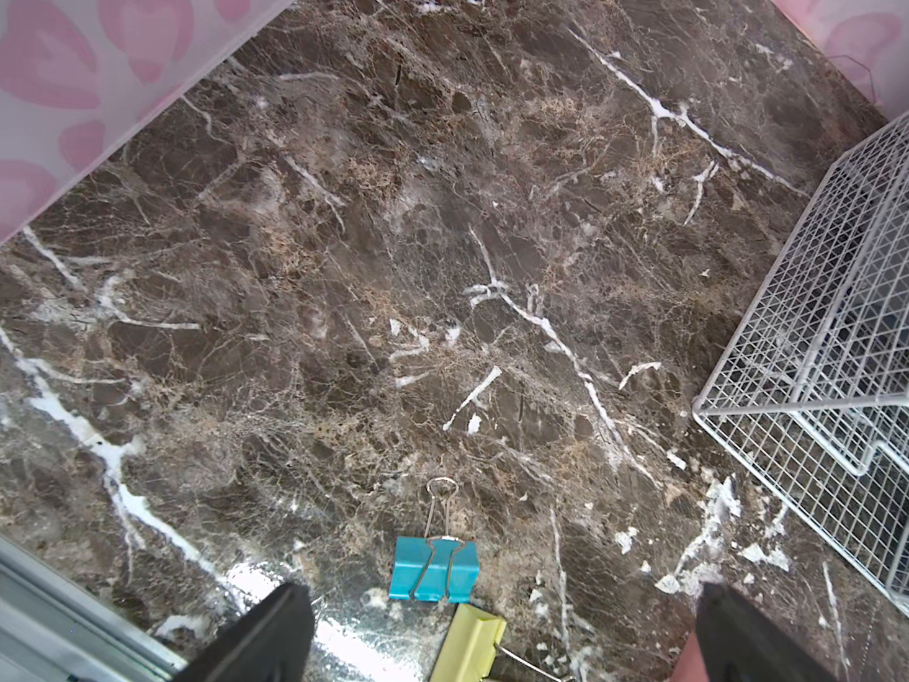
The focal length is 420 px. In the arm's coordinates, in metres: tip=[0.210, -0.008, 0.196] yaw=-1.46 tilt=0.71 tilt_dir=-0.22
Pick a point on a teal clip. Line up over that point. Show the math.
Teal clip: pixel (435, 569)
Where the gripper would land: (429, 509)
Gap right in the image ≈ 0.003 m
Gap up in the image ≈ -0.028 m
Image right, in the arm's axes = (cos(yaw), sin(yaw)) = (cos(-1.46), sin(-1.46)) = (0.111, -0.994)
Image up, in the arm's axes = (-sin(yaw), cos(yaw)) = (0.994, 0.111)
Move = gap right * image right + gap up * image up = 0.003 * (0.111, -0.994) + (-0.028) * (0.994, 0.111) = (-0.027, -0.006) m
New position = tip + move = (0.210, -0.008) + (-0.027, -0.006) = (0.183, -0.014) m
Length of the move = sqrt((-0.027)^2 + (-0.006)^2) = 0.028 m
Lined up already (within 0.02 m)? 0.028 >= 0.02, so no
